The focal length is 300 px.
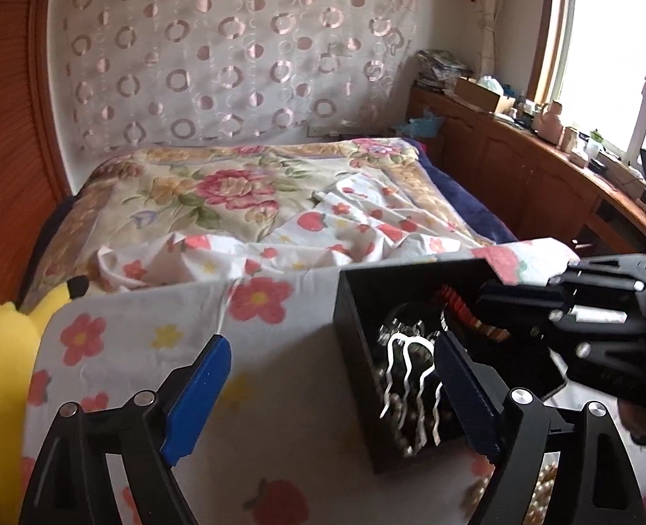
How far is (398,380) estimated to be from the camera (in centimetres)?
16.2

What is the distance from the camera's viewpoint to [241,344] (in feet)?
0.696

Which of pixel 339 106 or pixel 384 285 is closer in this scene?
pixel 384 285

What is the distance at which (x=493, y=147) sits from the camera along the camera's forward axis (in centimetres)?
134.4

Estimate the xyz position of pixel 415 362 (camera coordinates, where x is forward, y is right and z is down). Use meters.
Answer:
(0.177, 0.059, 0.064)

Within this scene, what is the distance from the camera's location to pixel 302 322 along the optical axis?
23.3cm

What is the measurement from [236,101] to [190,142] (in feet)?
1.305

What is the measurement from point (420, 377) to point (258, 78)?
6.209ft

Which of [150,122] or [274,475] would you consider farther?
[150,122]

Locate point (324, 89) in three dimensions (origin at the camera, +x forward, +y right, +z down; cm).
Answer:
(171.4, 0.0, -113.5)

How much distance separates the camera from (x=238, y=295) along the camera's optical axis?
247 mm

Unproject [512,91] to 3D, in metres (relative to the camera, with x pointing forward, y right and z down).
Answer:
(1.414, 1.238, -1.122)

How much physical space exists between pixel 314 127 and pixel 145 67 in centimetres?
121.7

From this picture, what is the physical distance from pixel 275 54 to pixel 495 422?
1.956m

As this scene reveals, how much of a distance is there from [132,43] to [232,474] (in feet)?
6.561

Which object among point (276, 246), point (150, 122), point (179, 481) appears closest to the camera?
point (179, 481)

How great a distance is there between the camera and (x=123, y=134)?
1455 millimetres

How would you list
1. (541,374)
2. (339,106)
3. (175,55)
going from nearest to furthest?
(541,374) → (175,55) → (339,106)

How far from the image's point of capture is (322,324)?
0.765 ft

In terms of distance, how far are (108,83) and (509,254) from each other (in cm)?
206.8

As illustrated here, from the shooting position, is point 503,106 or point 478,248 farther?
point 503,106

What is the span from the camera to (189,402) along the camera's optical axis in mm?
76

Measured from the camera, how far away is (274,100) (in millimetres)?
1688
